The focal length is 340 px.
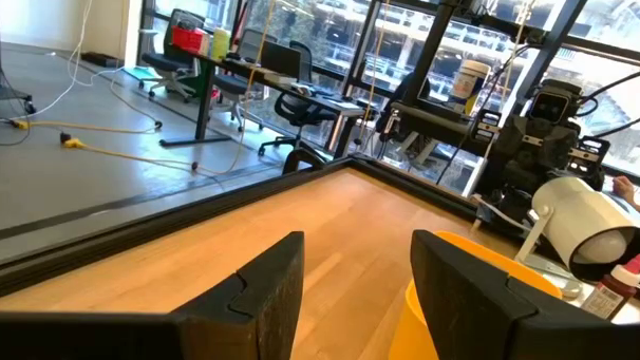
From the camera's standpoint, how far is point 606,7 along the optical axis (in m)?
2.974

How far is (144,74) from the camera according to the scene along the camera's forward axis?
15.527 feet

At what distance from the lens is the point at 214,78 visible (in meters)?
3.558

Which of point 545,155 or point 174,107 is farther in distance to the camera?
point 174,107

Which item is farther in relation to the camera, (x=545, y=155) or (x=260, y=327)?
(x=545, y=155)

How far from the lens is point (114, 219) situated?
6.436 feet

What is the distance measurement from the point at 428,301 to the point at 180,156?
128.15 inches

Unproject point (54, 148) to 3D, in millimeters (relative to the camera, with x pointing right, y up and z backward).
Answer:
(-1986, 237, -2526)

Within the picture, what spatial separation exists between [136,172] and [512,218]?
259.9cm

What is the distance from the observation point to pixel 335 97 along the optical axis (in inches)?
103.27

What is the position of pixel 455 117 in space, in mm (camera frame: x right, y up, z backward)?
(464, 213, -1174)

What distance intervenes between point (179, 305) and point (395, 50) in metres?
3.439

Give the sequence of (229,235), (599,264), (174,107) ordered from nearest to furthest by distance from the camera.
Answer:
(229,235) < (599,264) < (174,107)

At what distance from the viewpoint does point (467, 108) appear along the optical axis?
149.3 cm

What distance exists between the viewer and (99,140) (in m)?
2.877

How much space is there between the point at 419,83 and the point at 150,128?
309.6 centimetres

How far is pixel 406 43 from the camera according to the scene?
10.838ft

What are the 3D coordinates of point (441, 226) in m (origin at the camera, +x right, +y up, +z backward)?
(0.241, -0.092, -0.675)

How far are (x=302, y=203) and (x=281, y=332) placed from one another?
50.8cm

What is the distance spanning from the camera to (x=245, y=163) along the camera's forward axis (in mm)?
3406

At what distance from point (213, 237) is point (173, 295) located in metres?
0.110

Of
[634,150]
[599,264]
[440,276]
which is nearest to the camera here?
[440,276]
